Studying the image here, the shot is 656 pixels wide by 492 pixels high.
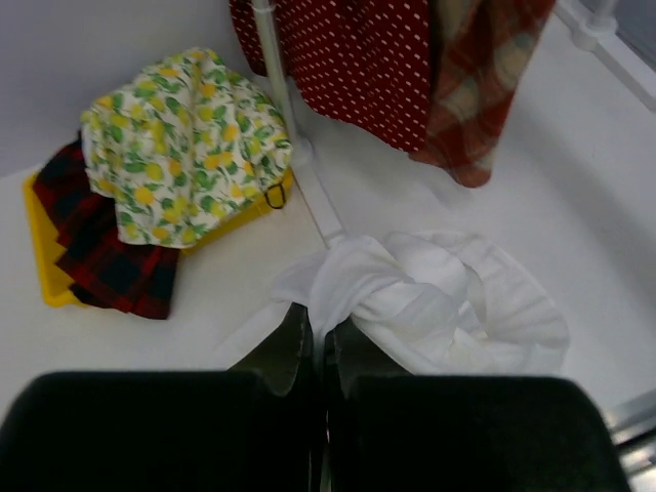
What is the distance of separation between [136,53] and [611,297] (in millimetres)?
760

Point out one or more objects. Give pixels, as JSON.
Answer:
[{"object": "skirt", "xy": [451, 297]}]

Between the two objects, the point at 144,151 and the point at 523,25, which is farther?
the point at 144,151

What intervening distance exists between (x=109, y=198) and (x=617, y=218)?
69.5cm

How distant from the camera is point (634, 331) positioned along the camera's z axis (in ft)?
1.532

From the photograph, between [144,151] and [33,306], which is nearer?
[144,151]

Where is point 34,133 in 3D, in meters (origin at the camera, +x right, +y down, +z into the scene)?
(-0.502, -0.197, 0.672)

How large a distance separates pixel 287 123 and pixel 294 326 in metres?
0.500

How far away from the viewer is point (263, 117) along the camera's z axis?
516 millimetres

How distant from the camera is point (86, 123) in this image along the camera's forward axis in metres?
0.473

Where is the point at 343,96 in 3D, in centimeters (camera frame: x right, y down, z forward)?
(1.7, -17.7, 46.2)

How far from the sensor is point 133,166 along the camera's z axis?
0.437 meters

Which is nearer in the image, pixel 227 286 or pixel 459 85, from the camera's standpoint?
pixel 459 85

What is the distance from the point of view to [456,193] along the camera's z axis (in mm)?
579

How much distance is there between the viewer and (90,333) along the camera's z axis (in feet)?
1.838

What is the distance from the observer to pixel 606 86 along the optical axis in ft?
2.045

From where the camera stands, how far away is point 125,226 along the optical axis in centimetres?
49.7

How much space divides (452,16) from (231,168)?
30.2cm
